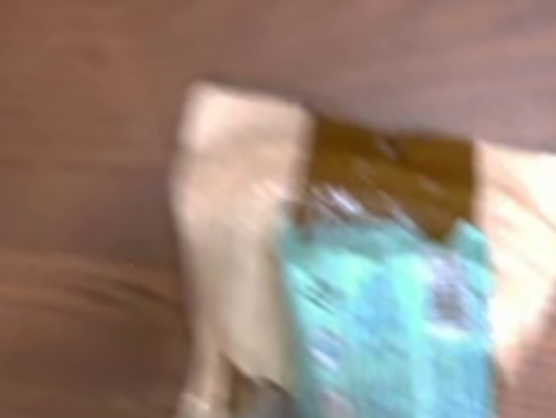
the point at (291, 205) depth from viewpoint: 27.2 centimeters.
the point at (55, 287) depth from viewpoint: 30.3 centimeters.
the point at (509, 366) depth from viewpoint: 28.7 centimeters.
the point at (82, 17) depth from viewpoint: 30.8 centimeters.
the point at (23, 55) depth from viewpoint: 30.9 centimeters.
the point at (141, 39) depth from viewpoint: 30.6 centimeters.
